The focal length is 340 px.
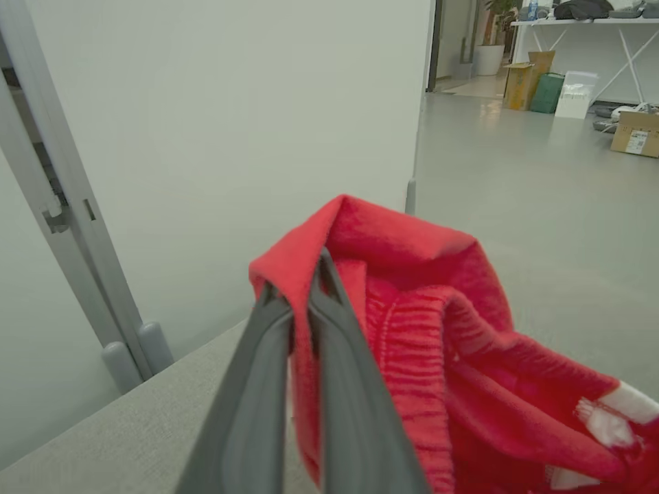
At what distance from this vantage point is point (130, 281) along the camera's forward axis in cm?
55.0

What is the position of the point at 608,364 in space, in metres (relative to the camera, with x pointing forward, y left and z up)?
(0.388, -0.302, -0.128)

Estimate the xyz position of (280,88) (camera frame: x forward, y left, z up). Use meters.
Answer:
(0.644, 0.096, 0.314)

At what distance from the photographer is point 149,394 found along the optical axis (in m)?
0.343

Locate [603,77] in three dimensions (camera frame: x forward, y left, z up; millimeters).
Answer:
(2710, -2136, 1327)

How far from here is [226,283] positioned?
71.7cm

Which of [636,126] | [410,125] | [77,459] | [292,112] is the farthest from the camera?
[636,126]

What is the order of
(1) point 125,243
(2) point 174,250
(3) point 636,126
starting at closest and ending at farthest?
(1) point 125,243, (2) point 174,250, (3) point 636,126

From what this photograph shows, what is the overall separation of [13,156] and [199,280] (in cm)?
36.7

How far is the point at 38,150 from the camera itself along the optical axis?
15.39 inches

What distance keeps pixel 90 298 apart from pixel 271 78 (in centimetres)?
50.8

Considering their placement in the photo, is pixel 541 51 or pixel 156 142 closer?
pixel 156 142

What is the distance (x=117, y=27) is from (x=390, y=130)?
2.425 ft

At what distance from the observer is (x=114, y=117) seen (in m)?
0.444

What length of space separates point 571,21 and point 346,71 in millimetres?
2834

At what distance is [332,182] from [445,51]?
11.781 feet

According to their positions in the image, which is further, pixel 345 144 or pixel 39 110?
pixel 345 144

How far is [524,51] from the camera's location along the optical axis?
2.925 m

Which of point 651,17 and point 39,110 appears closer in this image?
point 39,110

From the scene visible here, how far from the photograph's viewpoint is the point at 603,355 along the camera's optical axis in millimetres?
401

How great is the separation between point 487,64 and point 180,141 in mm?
4163

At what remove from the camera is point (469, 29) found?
12.137 ft

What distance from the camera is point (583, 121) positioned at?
2780mm
